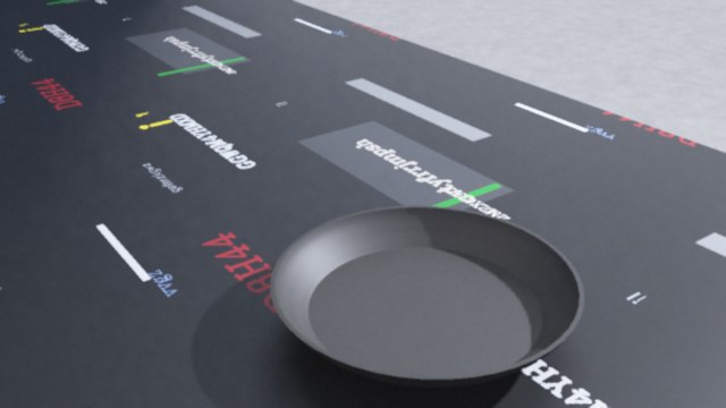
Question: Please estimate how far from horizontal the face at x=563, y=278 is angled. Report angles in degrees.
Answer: 53

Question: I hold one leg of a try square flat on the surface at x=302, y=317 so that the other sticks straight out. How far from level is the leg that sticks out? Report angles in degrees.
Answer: 49

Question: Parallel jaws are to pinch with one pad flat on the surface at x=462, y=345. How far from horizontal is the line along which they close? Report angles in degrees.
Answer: 90

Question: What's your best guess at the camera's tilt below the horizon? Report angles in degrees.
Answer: 28

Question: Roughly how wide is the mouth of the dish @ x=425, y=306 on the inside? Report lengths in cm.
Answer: 11.1

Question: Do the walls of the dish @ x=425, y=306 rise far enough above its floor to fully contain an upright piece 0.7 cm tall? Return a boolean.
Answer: True

